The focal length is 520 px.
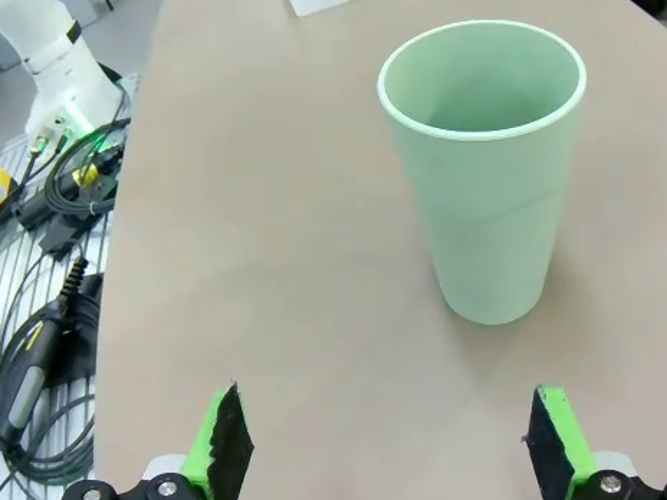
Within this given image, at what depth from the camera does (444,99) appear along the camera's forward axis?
0.828ft

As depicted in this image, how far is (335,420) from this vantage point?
29.6 centimetres

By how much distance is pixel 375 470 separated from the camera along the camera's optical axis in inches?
10.70

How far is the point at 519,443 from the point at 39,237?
2.420 feet

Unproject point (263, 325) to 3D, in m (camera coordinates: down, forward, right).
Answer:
(0.051, 0.349, -0.047)

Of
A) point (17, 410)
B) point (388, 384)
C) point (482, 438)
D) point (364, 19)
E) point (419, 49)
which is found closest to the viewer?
point (419, 49)

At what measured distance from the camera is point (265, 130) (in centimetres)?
48.2

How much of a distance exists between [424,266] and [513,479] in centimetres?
15.1

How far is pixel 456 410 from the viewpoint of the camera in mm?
281

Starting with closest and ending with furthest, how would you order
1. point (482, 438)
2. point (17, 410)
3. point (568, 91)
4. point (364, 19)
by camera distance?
point (568, 91) < point (482, 438) < point (17, 410) < point (364, 19)

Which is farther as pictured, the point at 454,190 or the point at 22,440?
the point at 22,440

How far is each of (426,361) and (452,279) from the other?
56 millimetres

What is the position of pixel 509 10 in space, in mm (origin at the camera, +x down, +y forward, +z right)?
(-264, 511, 190)

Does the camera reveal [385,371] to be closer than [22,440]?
Yes

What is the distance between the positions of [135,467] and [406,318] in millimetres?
203

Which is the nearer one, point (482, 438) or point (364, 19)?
point (482, 438)

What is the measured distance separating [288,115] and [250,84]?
0.090m

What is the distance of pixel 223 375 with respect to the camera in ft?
1.093

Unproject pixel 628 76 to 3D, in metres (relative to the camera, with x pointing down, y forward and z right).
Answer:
(-0.158, 0.404, 0.266)

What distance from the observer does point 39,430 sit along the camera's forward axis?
1.685ft

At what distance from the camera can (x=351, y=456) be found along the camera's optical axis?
0.281m

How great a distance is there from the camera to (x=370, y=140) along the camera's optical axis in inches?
17.11

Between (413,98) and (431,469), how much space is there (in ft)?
0.637
